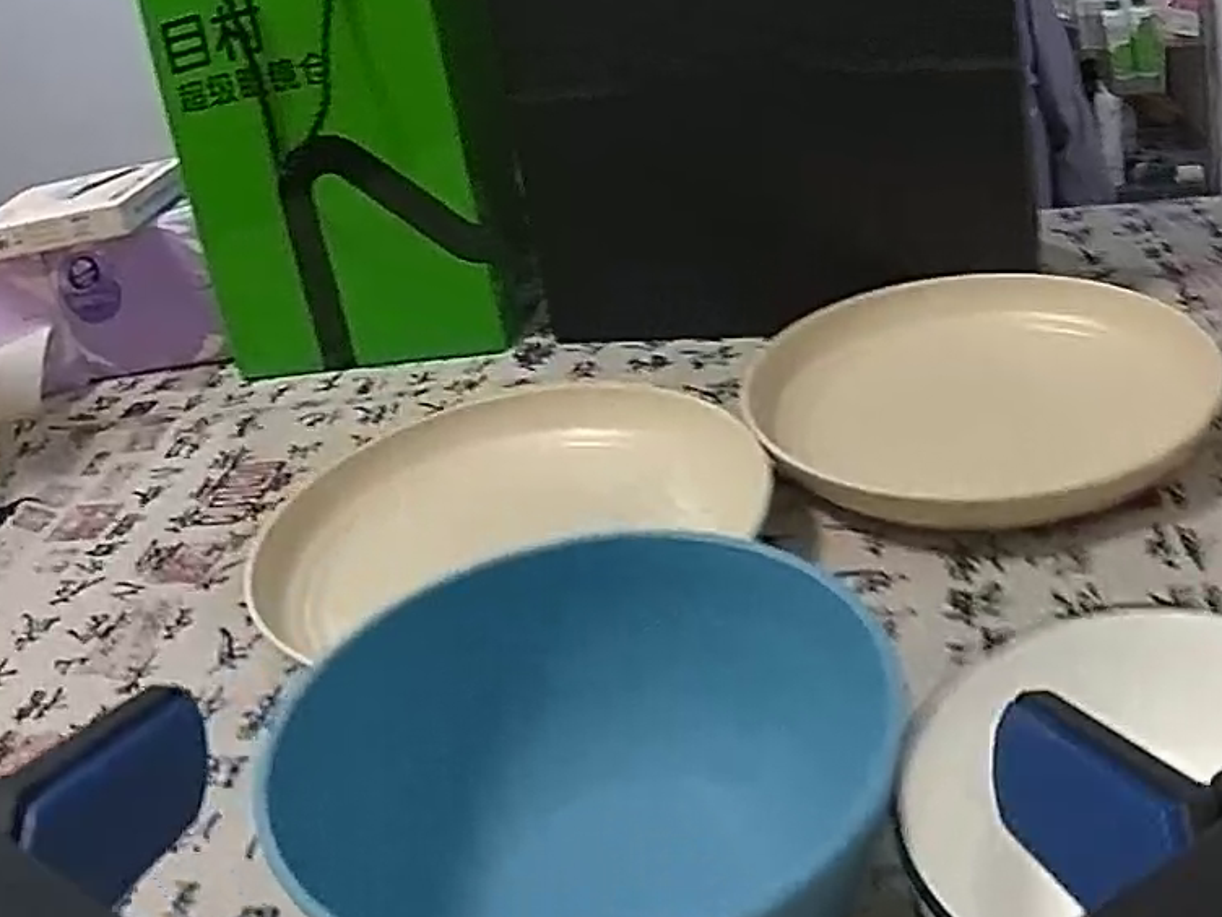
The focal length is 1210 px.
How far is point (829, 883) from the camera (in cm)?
22.4
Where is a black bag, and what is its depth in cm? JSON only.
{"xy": [766, 65], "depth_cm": 55.2}
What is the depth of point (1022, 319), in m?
0.544
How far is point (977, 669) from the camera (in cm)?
27.4
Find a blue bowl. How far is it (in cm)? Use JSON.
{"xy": [595, 786], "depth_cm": 32.7}
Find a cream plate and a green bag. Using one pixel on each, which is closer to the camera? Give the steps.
Cream plate: pixel (514, 470), depth ≈ 52.1 cm
Green bag: pixel (316, 15), depth ≈ 60.1 cm
Compare the depths: 52.1 < 60.1
Answer: cream plate
